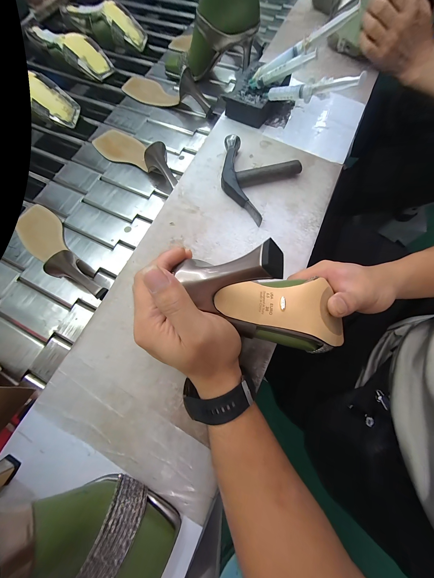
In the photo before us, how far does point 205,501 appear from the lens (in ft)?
0.738

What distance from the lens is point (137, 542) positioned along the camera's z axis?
19.1 cm

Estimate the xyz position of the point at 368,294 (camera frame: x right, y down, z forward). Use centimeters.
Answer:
(16.9, 0.6, 22.8)

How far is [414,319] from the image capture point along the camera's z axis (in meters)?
0.356

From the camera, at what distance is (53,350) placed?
1.089 ft

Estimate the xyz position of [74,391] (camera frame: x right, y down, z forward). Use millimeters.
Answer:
(-180, 130, 261)

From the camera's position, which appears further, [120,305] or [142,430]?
[120,305]

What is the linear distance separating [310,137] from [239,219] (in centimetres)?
22.0

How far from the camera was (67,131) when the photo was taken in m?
0.494

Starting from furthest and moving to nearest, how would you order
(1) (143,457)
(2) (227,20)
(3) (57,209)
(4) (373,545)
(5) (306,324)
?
(2) (227,20) → (3) (57,209) → (4) (373,545) → (1) (143,457) → (5) (306,324)

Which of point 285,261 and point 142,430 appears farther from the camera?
point 285,261

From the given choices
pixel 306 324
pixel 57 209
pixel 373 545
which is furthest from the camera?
pixel 57 209

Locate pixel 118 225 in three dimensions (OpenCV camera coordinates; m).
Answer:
(-0.192, -0.125, 0.403)

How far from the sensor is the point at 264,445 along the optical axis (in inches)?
7.37

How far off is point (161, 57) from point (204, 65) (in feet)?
0.622

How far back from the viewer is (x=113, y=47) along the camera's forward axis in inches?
23.22

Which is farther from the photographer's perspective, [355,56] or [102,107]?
[102,107]

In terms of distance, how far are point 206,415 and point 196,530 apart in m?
0.141

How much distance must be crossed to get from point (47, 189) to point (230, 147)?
1.289 ft

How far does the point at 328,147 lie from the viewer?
14.76 inches

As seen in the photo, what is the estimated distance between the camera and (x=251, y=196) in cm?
34.1

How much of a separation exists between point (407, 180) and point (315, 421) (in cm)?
70.7

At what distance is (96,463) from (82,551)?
6.5 cm
